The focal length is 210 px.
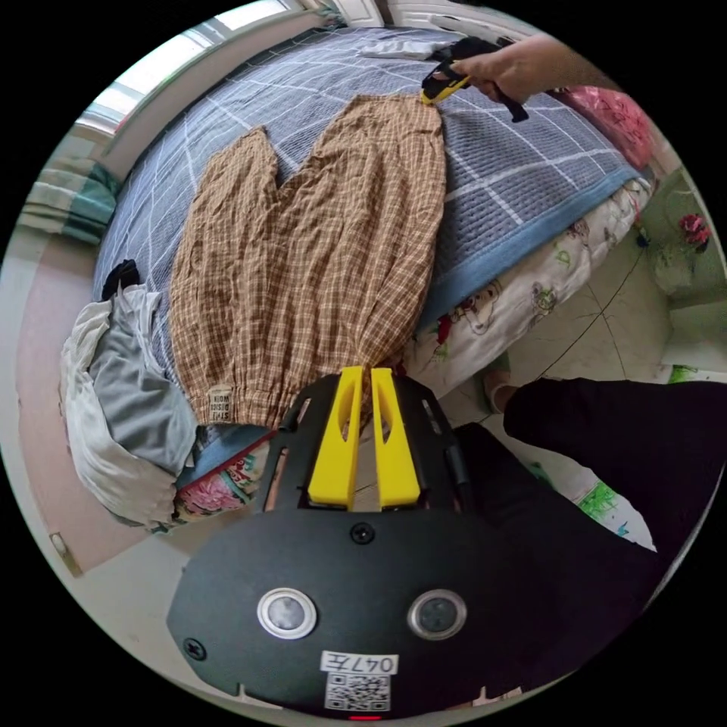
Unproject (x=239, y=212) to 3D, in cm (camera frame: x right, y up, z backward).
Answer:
(-19.8, 24.6, -24.4)

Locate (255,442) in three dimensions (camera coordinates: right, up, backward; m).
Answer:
(-0.146, -0.097, -0.250)

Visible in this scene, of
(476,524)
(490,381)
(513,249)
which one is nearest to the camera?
(476,524)

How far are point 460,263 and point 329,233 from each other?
0.15m

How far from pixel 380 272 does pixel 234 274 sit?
20.4 cm

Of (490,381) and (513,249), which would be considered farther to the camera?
(490,381)

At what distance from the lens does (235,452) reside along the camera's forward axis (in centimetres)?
25.5

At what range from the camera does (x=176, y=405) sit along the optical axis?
0.911ft

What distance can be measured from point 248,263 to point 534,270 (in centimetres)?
35.3

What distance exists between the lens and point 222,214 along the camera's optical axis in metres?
0.24

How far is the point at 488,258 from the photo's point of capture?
19.6cm

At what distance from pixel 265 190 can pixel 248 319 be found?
196mm

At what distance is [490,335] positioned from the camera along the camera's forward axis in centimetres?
21.6

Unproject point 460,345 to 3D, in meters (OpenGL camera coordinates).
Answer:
(0.105, 0.026, -0.221)

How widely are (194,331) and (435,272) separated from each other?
32.1 centimetres

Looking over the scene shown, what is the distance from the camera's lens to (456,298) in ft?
0.67

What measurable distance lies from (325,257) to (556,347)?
2.842 feet

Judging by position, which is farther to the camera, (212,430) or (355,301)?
(212,430)

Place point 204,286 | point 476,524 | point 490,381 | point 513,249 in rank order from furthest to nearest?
point 490,381 → point 204,286 → point 513,249 → point 476,524

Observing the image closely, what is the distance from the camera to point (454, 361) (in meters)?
0.23

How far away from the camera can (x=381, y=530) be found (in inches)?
1.84

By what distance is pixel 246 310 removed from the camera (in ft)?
0.73
